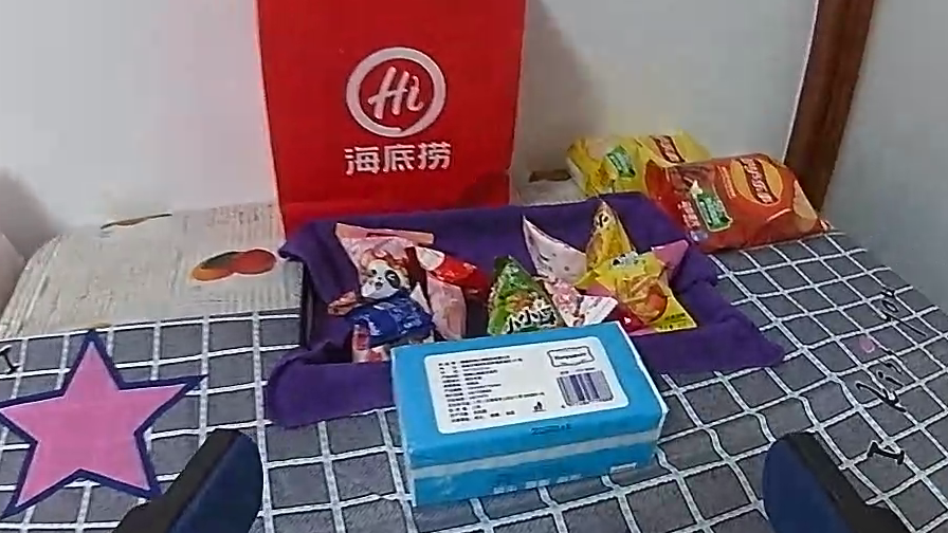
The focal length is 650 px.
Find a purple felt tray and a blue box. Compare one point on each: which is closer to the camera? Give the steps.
Purple felt tray: at (314, 388), depth ≈ 41.7 cm
Blue box: at (514, 411), depth ≈ 36.9 cm
Compare the depths: 36.9 < 41.7
Closer: blue box
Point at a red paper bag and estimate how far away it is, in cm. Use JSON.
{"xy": [392, 49], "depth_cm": 51.3}
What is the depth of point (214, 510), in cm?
8.9
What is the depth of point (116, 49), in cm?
53.2
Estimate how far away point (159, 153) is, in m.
0.607
